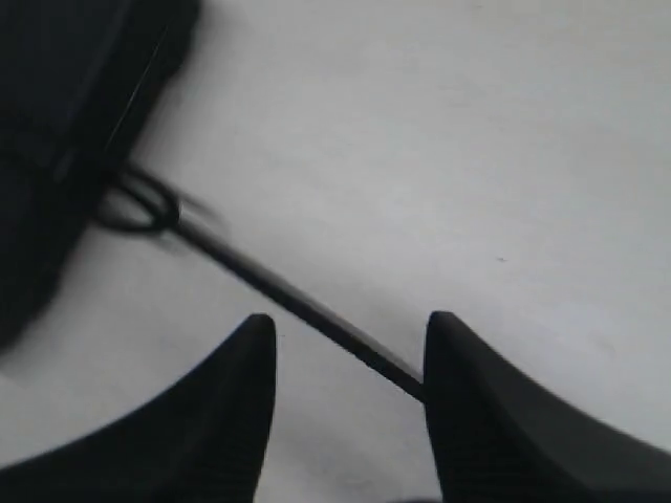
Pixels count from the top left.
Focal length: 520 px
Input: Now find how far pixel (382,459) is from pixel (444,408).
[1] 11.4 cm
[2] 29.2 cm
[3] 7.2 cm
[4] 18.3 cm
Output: 4
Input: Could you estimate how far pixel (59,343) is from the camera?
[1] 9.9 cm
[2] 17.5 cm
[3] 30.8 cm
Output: 3
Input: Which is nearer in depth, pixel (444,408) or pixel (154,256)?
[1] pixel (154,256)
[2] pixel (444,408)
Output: 2
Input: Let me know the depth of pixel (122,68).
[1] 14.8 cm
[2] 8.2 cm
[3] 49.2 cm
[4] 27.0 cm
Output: 4
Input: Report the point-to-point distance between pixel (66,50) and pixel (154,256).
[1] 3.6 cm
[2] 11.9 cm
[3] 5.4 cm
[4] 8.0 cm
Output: 2
